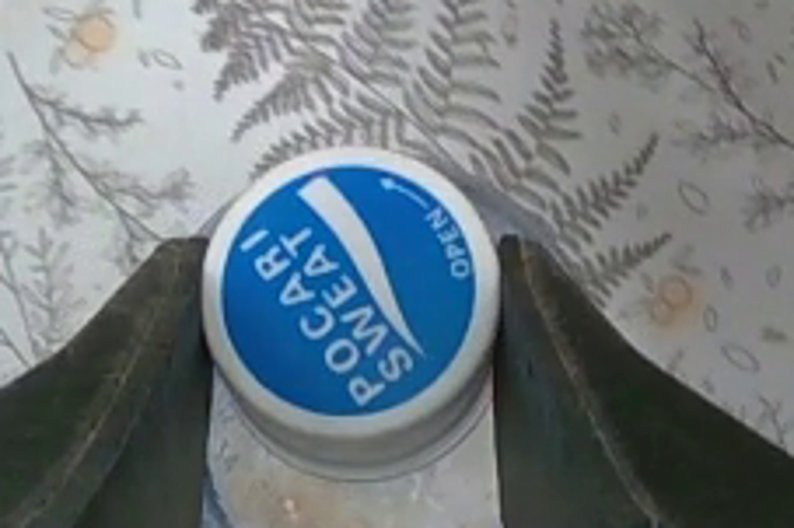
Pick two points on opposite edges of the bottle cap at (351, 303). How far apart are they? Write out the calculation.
True span ≈ 3.1 cm
Endpoints: (351, 152), (351, 477)
Span in pixels = 477 - 152 = 325 px
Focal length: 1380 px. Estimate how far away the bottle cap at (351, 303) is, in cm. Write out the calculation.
Distance = focal length * true span / span in pixels = 1380 * 3.1 / 325 = 13.2 cm
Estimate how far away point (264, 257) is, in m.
0.131
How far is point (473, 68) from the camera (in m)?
0.390
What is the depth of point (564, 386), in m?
0.101
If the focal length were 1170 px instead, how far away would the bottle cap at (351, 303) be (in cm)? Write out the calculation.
Distance = focal length * true span / span in pixels = 1170 * 3.1 / 325 = 11.2 cm
